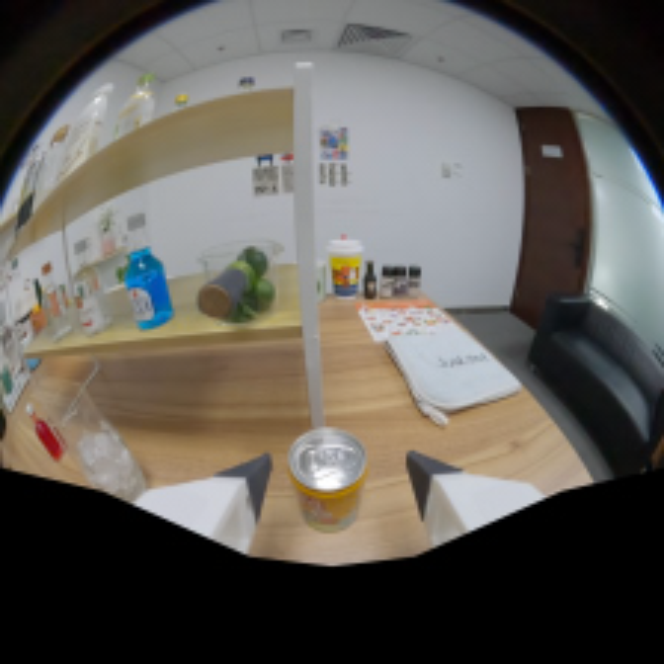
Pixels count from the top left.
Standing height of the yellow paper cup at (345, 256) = 14.4 centimeters.
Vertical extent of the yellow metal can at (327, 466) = 9.6 centimeters.
